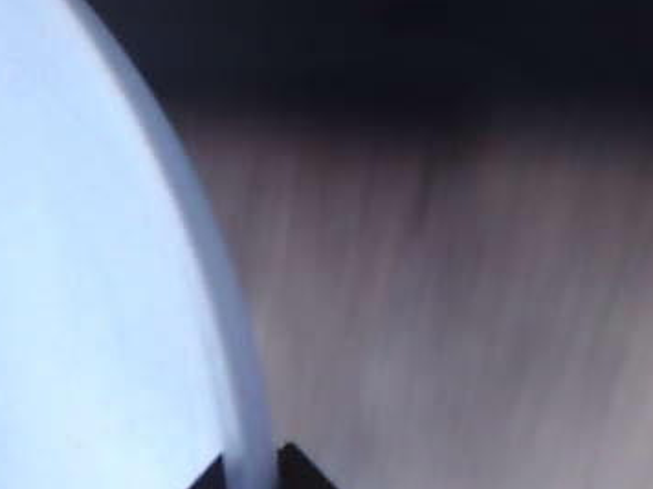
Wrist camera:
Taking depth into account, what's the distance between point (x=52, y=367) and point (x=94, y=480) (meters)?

0.022 m

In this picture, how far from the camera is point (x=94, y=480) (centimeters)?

14.6 cm

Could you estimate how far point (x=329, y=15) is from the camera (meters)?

0.202 m

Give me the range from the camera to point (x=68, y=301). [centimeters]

14.3 cm

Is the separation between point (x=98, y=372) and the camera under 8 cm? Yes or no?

No

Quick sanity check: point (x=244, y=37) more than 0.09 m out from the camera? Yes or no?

Yes

